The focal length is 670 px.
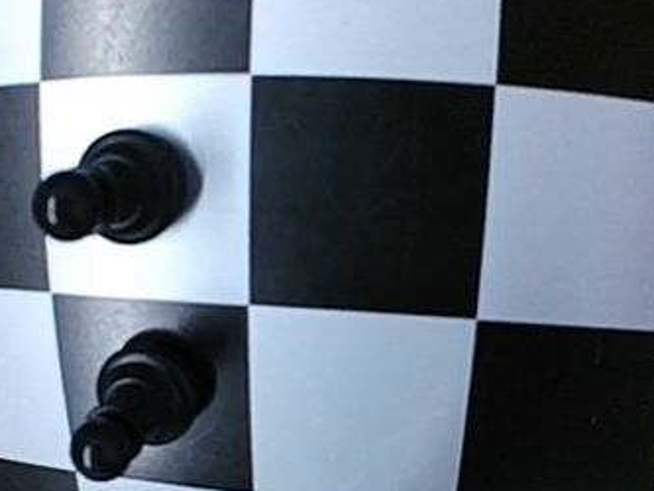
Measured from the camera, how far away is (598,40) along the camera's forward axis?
0.079 m

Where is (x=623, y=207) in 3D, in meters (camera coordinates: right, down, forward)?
(0.039, -0.006, 0.083)

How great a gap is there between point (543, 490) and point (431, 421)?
0.071ft

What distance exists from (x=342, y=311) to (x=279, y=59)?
0.035m

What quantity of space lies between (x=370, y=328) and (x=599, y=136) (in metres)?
0.040

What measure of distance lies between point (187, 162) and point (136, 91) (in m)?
0.012

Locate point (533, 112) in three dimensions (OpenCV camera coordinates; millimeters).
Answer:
(26, -17, 82)

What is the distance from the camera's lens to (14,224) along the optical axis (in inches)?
3.70

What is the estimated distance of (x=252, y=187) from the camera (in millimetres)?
89

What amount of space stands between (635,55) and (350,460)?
7.0 cm

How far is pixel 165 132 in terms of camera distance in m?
0.088

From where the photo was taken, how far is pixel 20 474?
105 millimetres

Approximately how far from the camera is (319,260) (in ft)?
0.294

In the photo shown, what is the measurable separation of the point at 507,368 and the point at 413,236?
0.023m

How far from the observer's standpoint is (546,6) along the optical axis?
79 mm

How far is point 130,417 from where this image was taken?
8.4 centimetres

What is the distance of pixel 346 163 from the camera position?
86 millimetres

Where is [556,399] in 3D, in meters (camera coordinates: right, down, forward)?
(0.033, 0.022, 0.090)
